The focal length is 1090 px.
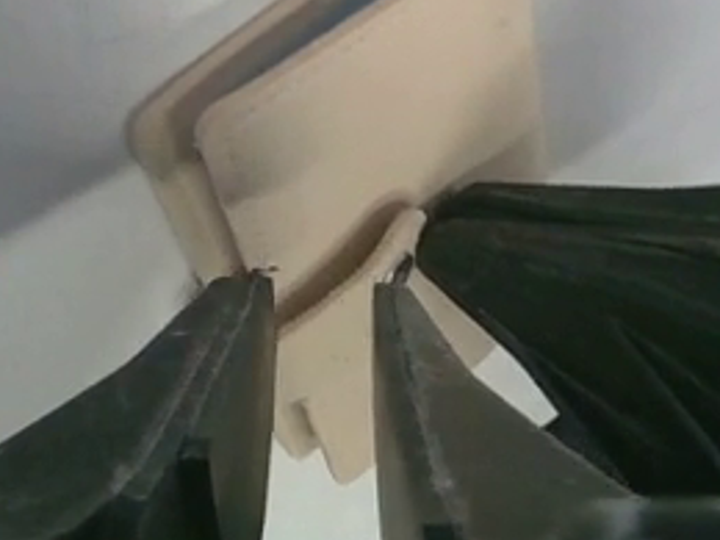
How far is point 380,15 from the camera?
167mm

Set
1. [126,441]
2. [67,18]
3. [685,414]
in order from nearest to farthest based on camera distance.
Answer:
1. [126,441]
2. [67,18]
3. [685,414]

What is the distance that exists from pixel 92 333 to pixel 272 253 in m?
0.03

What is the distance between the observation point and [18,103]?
0.486ft

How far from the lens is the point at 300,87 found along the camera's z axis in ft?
0.53

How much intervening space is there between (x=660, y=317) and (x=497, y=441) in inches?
3.80

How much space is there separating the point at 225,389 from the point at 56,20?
0.07 meters

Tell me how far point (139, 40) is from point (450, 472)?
0.10m

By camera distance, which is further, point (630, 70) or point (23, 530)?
point (630, 70)

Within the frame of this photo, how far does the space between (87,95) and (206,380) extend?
6.8cm

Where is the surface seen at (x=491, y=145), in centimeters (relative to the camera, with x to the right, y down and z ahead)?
(2.5, -2.4, 20.8)

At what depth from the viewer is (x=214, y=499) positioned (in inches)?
3.46

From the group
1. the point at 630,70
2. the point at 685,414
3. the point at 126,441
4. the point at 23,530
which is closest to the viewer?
the point at 23,530

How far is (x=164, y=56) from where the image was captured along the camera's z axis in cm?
16.2

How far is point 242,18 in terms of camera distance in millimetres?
169

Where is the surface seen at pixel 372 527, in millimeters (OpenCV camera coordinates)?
(3, 66, 286)

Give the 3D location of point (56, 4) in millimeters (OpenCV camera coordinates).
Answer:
(-41, -36, 144)

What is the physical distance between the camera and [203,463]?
0.278ft

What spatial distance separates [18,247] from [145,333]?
0.04m

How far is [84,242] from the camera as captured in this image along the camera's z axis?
17.0cm

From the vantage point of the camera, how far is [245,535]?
0.11 meters
